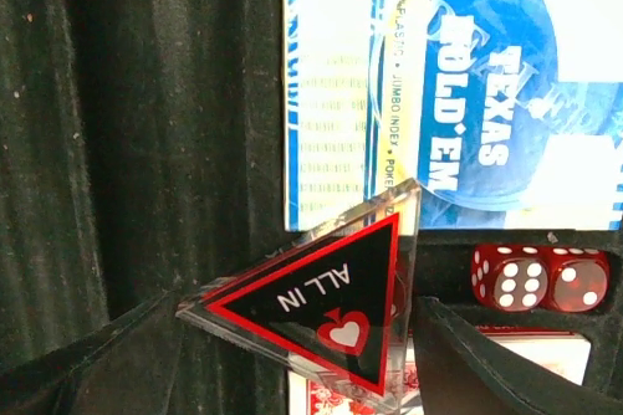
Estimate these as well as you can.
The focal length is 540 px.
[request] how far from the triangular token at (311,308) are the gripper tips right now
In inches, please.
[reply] 0.3 inches.
